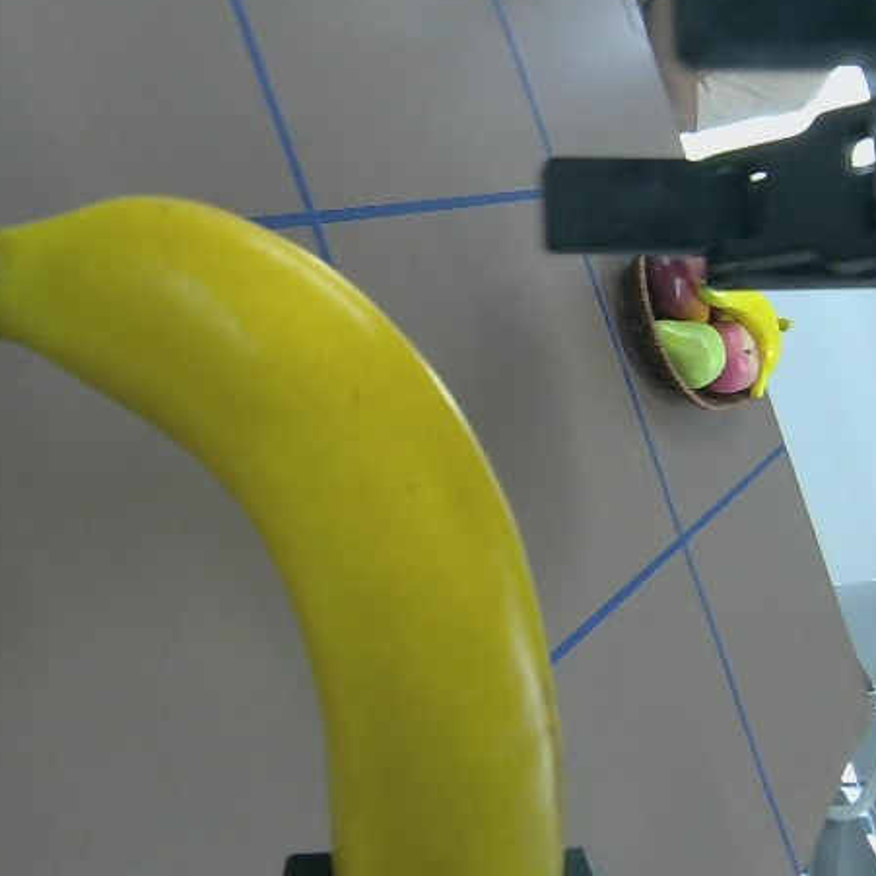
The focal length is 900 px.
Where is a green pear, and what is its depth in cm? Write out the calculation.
Pixel: (692, 342)
Edge pixels: (680, 321), (712, 379)
Size in pixels = √((712 - 680)² + (379 - 321)²) = 66 px
Physical size ≈ 7.2 cm
Depth = focal length × physical size / size in pixels = 900 × 7.2 / 66 = 98.2 cm
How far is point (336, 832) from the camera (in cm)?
13.0
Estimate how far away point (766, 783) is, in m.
0.986
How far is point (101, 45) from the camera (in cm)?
55.7
